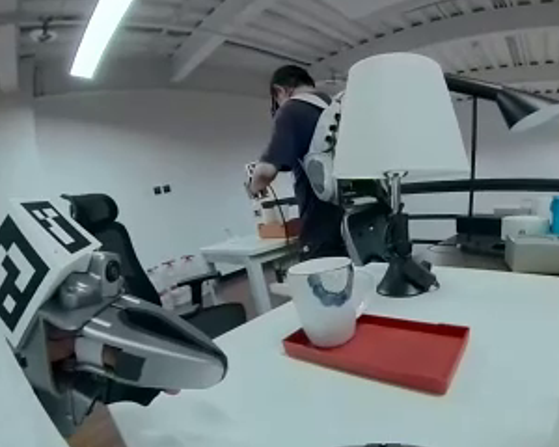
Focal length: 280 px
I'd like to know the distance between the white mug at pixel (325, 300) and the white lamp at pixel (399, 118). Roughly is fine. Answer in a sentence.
The Euclidean distance from the white mug at pixel (325, 300) to the white lamp at pixel (399, 118) measures 255 millimeters.
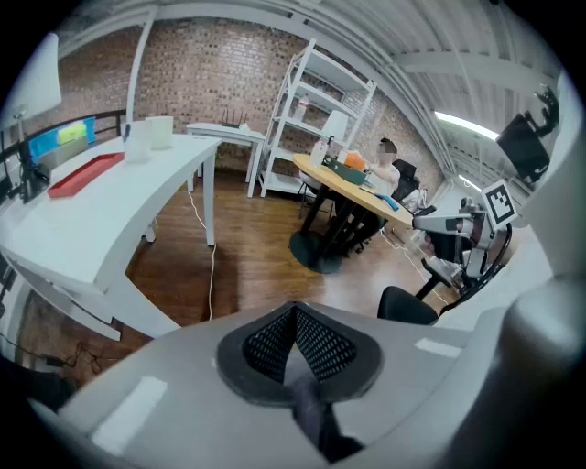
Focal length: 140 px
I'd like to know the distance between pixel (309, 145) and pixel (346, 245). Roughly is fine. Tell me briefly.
The Euclidean distance from pixel (309, 145) to pixel (346, 245) measures 1816 millimeters.
